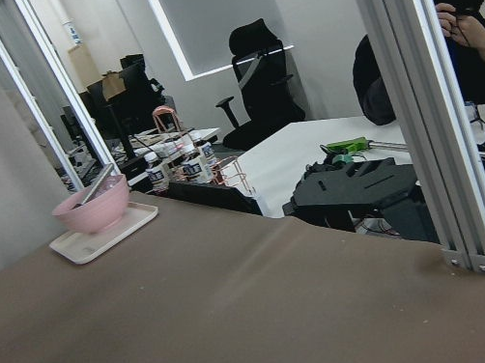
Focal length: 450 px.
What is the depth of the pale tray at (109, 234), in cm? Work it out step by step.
Real size ~ 25.9 cm
Edges: (60, 255), (159, 210)
Apparent size = sqrt((159 - 60)**2 + (255 - 210)**2) = 109 px
Depth = focal length * real size / apparent size = 450 * 25.9 / 109 = 106.9 cm
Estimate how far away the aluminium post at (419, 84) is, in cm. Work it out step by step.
Real size ~ 6.8 cm
Edges: (388, 95), (455, 72)
Apparent size = sqrt((455 - 388)**2 + (95 - 72)**2) = 71 px
Depth = focal length * real size / apparent size = 450 * 6.8 / 71 = 43.1 cm
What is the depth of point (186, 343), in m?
0.590
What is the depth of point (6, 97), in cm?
176.9
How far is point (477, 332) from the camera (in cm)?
42.2
